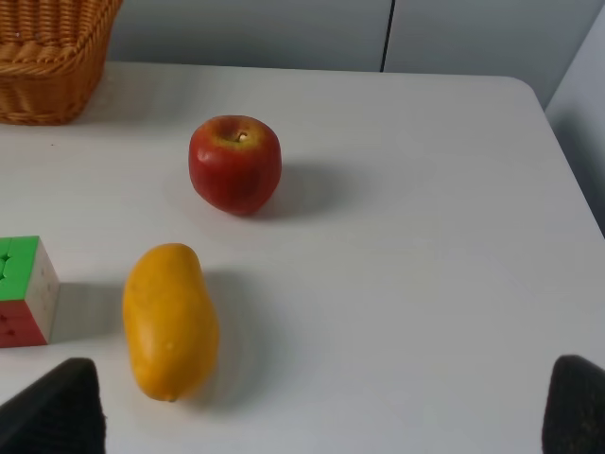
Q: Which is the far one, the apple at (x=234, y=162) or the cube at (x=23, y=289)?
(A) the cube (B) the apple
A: (B)
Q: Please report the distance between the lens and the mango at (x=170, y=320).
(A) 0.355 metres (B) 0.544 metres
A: (A)
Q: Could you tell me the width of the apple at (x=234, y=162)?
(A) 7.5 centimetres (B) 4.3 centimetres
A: (A)
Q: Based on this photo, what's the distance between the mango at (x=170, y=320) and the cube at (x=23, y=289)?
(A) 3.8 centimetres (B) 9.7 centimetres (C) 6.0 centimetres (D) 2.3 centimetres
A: (B)
